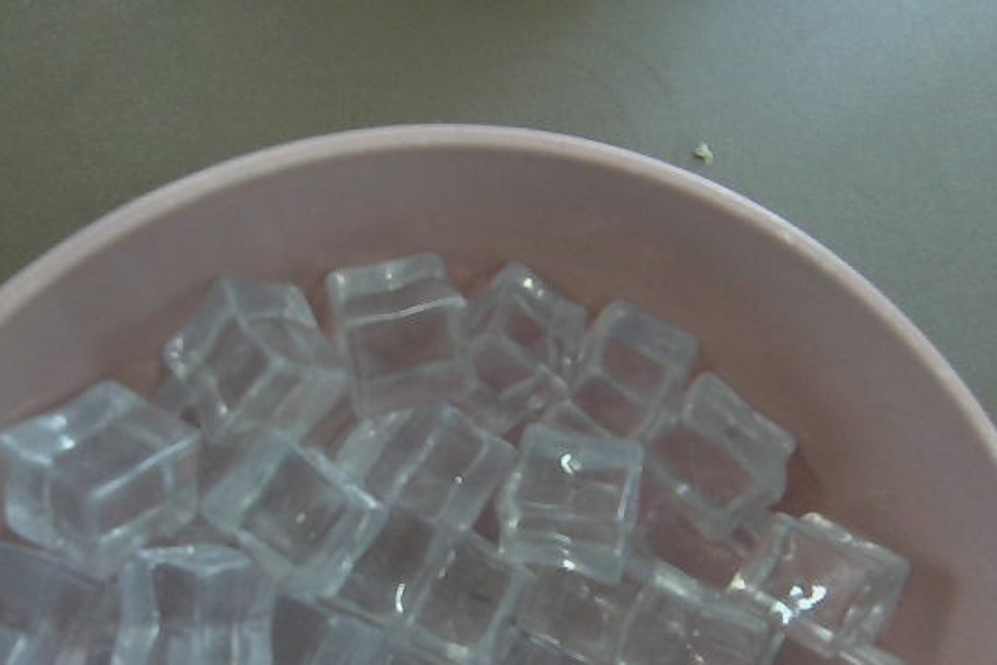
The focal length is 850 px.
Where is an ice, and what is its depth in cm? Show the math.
Pixel: (567, 503)
Edge pixels: (502, 485), (635, 515)
Apparent size = √((635 − 502)² + (515 − 485)²) = 136 px
Physical size ≈ 2.6 cm
Distance = focal length × physical size / apparent size = 850 × 2.6 / 136 = 16.2 cm
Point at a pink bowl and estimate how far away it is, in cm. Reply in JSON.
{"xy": [896, 460], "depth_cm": 15.5}
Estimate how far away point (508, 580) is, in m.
0.169
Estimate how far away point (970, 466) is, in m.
0.144
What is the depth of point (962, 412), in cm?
14.0
